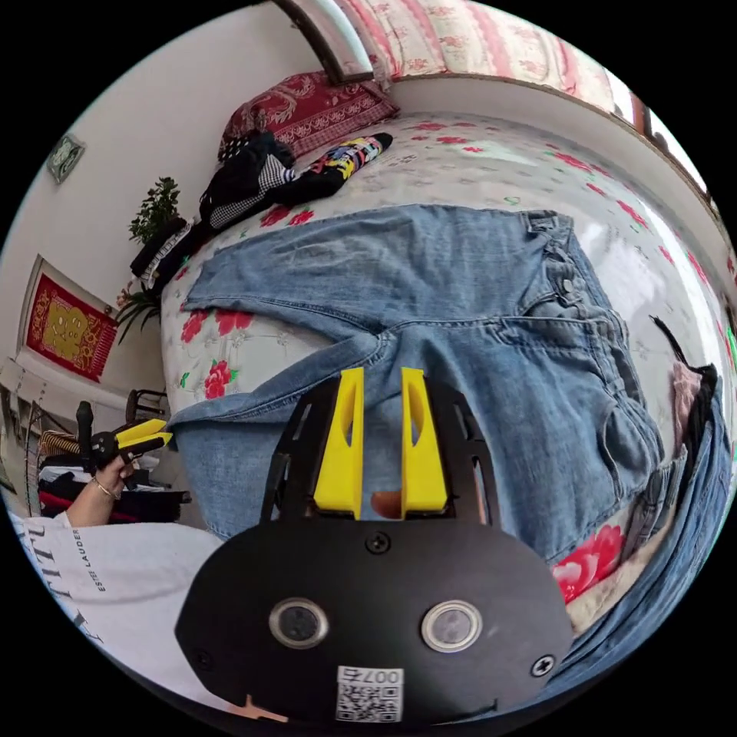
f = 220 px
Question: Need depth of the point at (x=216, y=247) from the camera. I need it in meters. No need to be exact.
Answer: Roughly 0.67 m.

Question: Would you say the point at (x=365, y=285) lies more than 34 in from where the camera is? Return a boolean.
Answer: false

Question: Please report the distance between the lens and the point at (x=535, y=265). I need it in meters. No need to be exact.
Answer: Depth: 0.26 m.

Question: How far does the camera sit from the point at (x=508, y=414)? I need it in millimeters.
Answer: Estimated at 204 mm.

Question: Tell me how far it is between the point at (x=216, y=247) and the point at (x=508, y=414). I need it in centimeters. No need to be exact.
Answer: It comes to 108 cm.

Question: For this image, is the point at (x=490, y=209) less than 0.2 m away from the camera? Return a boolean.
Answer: false

